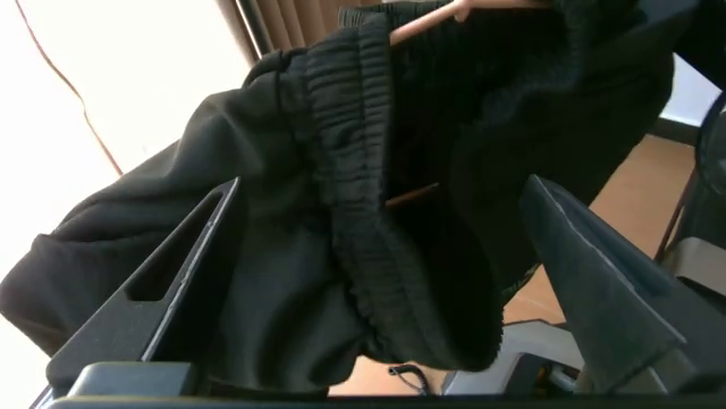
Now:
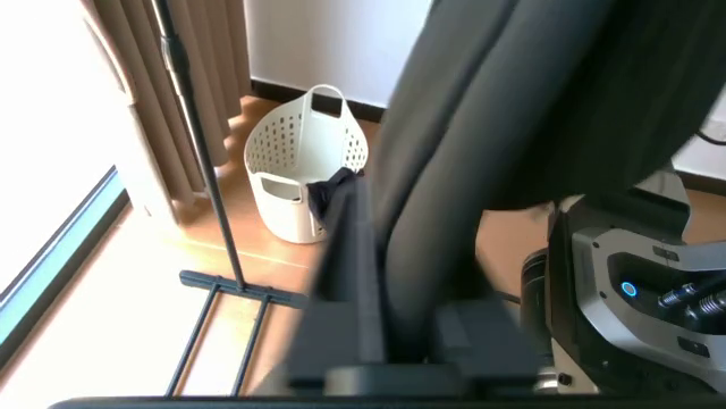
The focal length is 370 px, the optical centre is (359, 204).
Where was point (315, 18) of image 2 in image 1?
out of view
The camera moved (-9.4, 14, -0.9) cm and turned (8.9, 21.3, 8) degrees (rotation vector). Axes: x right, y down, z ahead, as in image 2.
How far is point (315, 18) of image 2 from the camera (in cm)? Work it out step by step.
Same point in image 1: out of view, so can't triangulate
Depth ≈ 146.9 cm
